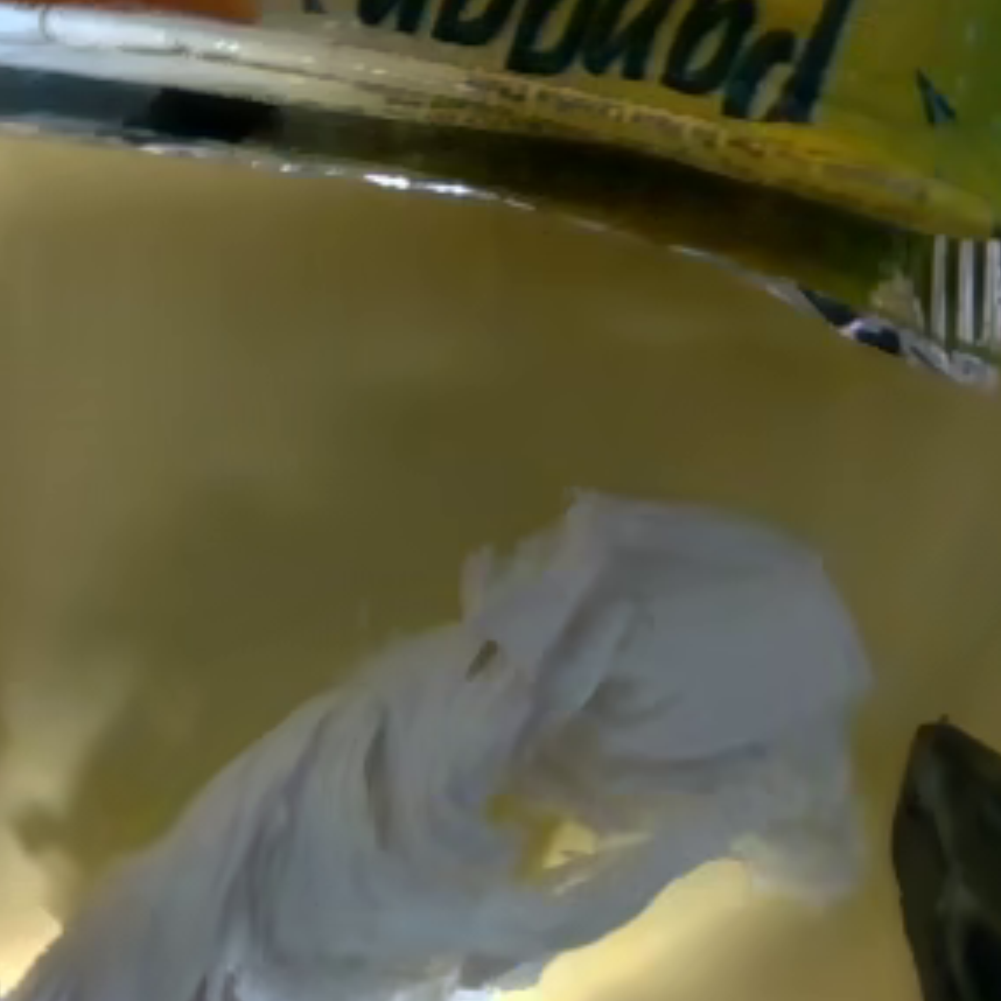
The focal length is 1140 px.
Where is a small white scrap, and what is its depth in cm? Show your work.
Pixel: (628, 701)
Endpoints: (29, 970), (857, 636)
Span in pixels = √((857 − 29)² + (970 − 636)²) = 893 px
Actual span ≈ 7.4 cm
Distance = focal length × actual span / span in pixels = 1140 × 7.4 / 893 = 9.4 cm
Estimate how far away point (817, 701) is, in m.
0.10
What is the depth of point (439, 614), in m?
0.11
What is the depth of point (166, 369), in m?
0.11
